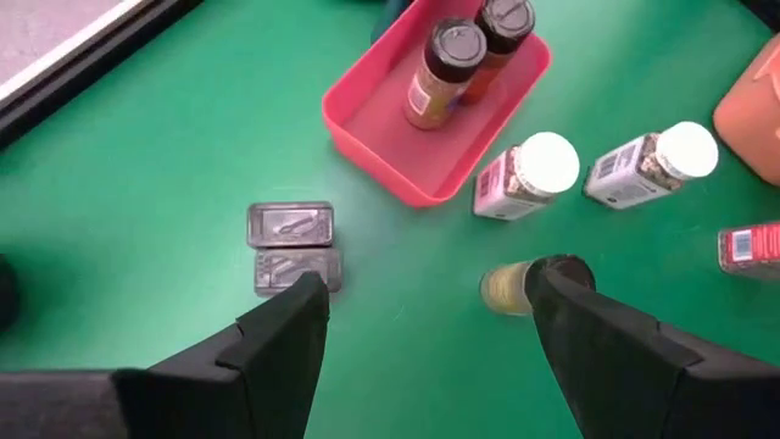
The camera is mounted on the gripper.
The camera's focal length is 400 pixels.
How far would the fingers have to move in a straight line to touch the white-capped jar @ (531, 172), in centimetres? Roughly is fine. -> 20
